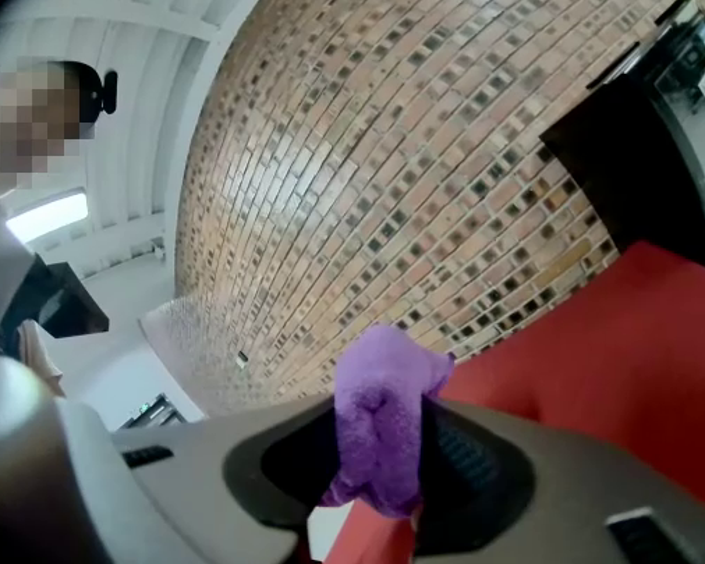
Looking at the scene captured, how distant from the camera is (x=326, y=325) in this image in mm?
1037

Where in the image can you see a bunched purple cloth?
(379, 414)

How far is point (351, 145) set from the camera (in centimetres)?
65.7

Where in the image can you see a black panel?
[633, 171]

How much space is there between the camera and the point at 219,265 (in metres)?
1.300

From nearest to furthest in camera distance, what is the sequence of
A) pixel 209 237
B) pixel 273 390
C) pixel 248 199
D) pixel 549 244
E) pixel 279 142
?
pixel 549 244 < pixel 279 142 < pixel 248 199 < pixel 209 237 < pixel 273 390

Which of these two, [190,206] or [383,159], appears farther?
[190,206]

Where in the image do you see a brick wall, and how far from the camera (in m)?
(424, 144), 0.556 m

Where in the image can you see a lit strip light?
(49, 213)

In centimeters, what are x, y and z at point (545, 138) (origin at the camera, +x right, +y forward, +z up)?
(50.0, 35.4, 39.4)

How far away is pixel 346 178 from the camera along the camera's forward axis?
0.712m

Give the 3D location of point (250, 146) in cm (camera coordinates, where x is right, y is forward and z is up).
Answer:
(-49.0, 84.8, 62.4)

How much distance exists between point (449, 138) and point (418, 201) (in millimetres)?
218

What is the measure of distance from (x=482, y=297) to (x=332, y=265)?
60.2 cm

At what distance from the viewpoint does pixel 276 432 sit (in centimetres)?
6.4

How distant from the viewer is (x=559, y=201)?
0.426 m

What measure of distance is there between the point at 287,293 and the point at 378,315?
495mm

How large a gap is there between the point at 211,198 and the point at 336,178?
881mm

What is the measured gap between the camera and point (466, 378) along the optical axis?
450mm

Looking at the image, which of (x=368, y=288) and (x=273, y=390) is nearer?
(x=368, y=288)

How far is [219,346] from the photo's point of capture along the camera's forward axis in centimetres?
184.4
